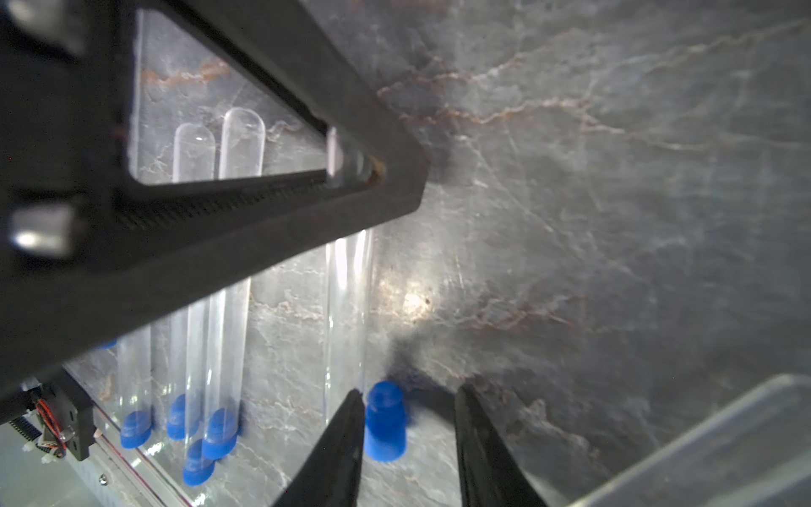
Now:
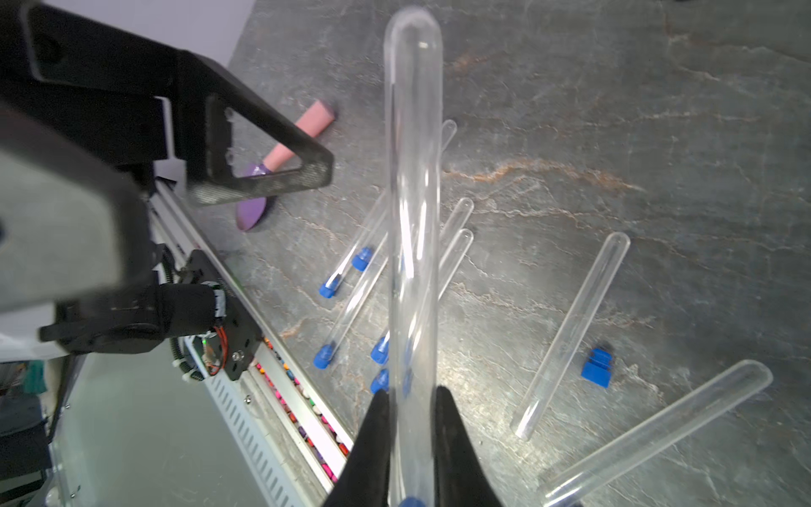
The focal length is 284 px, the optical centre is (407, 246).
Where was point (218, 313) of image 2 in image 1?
[26, 386]
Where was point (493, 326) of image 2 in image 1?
[307, 356]
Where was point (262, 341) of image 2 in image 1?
[94, 406]
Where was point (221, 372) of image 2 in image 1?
[67, 452]
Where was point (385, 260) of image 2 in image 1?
hidden
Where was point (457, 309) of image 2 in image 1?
[255, 335]
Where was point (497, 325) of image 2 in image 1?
[311, 354]
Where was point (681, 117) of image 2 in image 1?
out of view
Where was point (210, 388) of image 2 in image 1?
[73, 467]
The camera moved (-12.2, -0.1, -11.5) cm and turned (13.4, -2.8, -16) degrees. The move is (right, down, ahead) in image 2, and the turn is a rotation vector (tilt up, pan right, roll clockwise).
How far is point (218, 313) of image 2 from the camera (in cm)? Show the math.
Same point in image 1: (26, 386)
Lens distortion: small, but non-square pixels can throw off triangulation
Depth ≈ 37.0 cm
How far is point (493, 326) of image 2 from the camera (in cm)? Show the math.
Same point in image 1: (307, 356)
Lens distortion: small
Without the rotation = (307, 356) rotated by (-13.4, 2.8, 16) degrees = (273, 402)
Shift in x = 273 - 493 = -220 px
Pixels from centre = 273 - 407 = -134 px
Depth = (focal length × move right - pixels from centre × move ahead) / shift = (284 × (-12.2) - (-134) × (-11.5)) / (-220) = (-3464.8 - 1541) / (-220) = -5005.8 / (-220) = 22.8 cm
